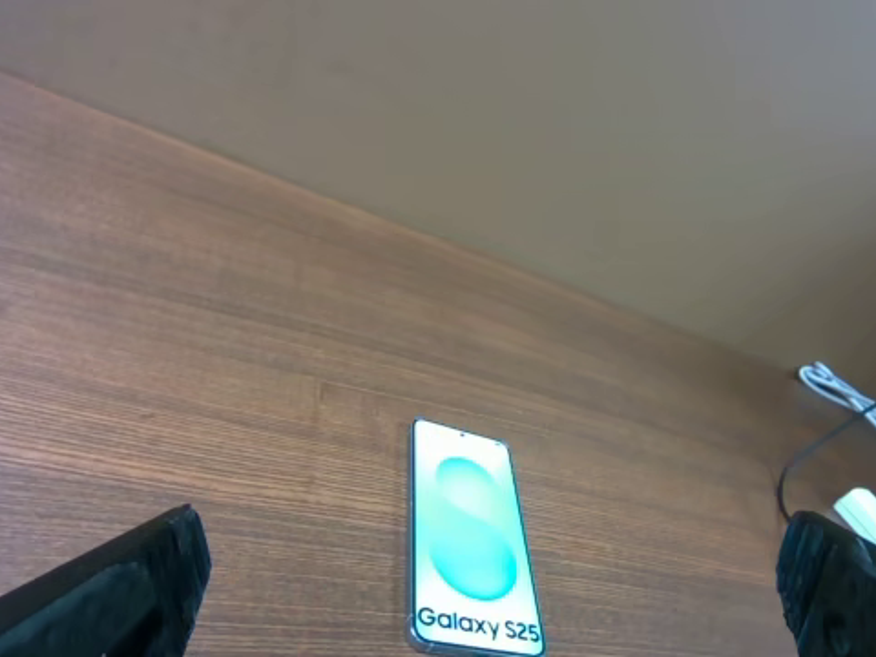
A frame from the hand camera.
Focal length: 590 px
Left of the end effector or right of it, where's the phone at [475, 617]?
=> Left, that's it.
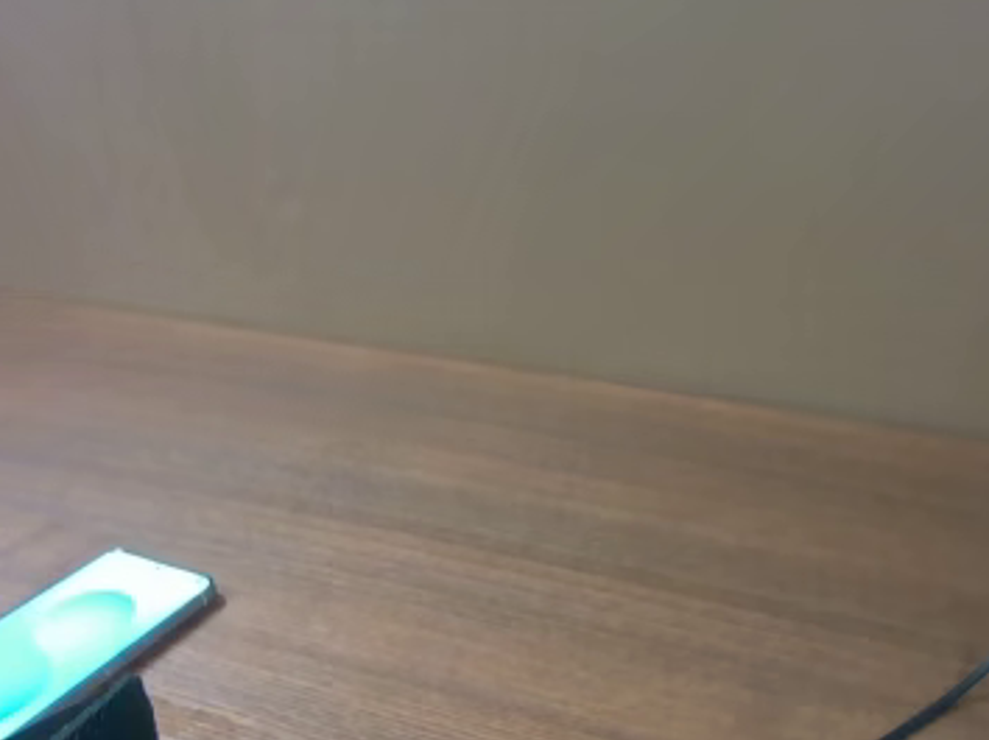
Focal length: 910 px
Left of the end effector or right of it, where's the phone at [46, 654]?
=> Left, that's it.
